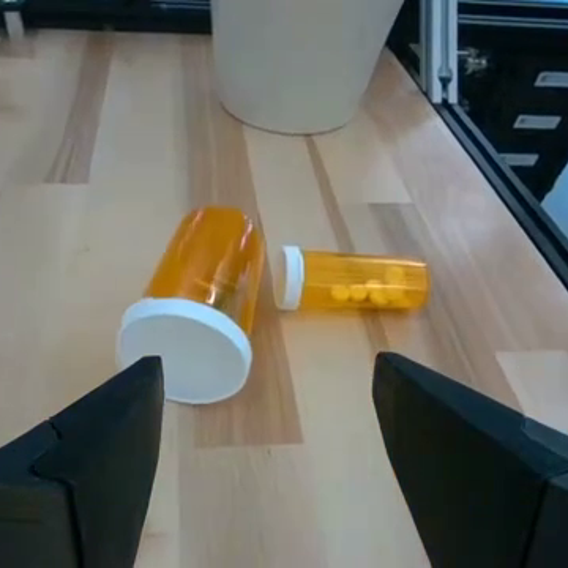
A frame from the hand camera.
At its longest, the slimmer orange bottle near x=357, y=281 measures roughly 64 millimeters.
Measured along its longest side, the wide orange bottle near x=202, y=300 is about 74 millimeters.
The camera depth at the slimmer orange bottle near x=357, y=281 is 212 millimeters.
